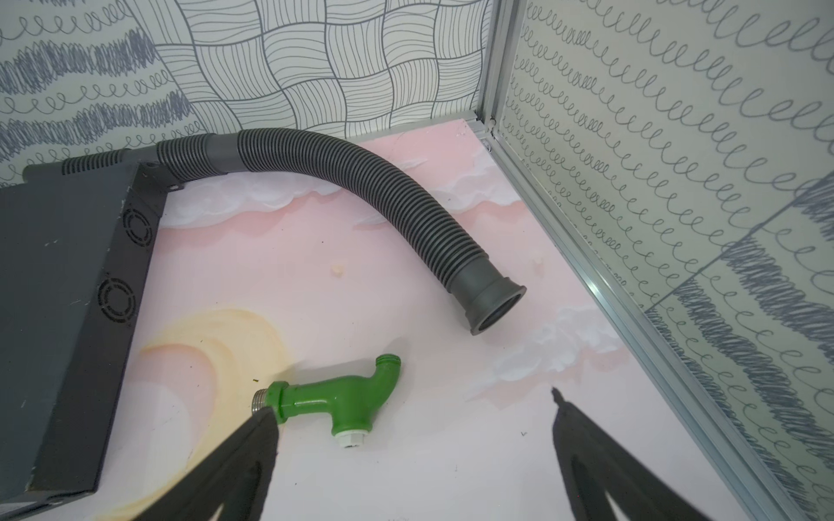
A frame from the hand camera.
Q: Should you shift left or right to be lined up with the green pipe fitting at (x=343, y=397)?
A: left
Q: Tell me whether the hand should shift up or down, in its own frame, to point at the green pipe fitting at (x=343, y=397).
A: down
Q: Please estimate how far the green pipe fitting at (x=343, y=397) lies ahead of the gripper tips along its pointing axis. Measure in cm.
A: 8.1 centimetres
